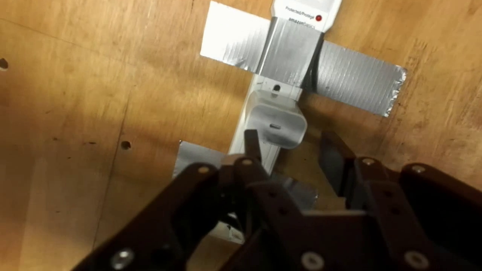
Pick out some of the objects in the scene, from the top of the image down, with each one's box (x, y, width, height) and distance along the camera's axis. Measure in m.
1. silver duct tape: [200, 1, 69, 72]; 0.250 m
2. silver duct tape: [256, 17, 65, 70]; 0.225 m
3. silver duct tape: [316, 41, 91, 76]; 0.261 m
4. white power strip: [228, 75, 74, 99]; 0.248 m
5. silver duct tape: [172, 141, 146, 69]; 0.291 m
6. silver duct tape: [172, 141, 72, 103]; 0.281 m

